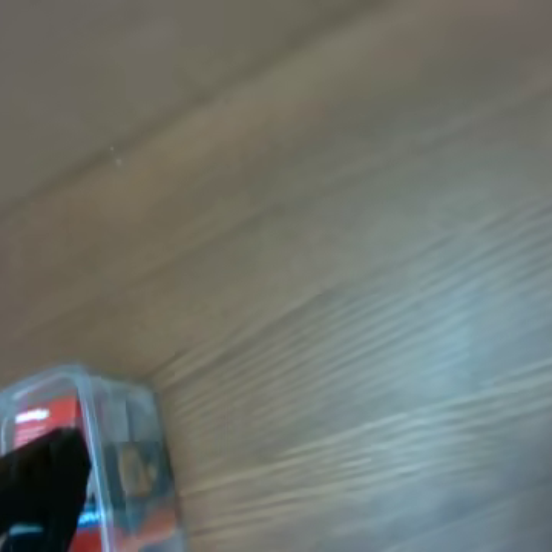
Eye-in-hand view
end effector tip to the container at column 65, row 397 distance ... 15.6 inches
